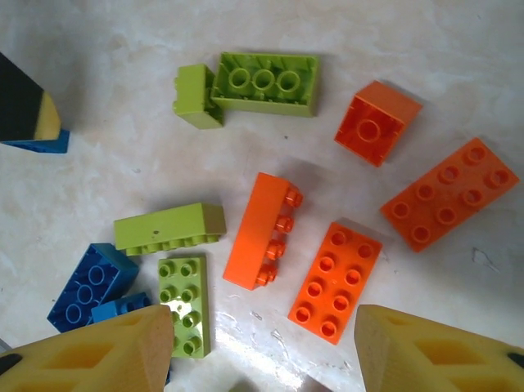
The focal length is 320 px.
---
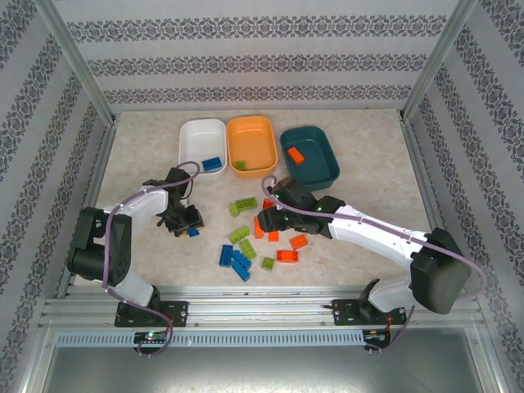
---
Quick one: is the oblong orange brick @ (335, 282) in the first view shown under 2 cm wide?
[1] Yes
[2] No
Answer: 2
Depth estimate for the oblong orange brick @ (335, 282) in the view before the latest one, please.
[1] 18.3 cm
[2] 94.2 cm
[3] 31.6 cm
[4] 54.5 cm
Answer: 1
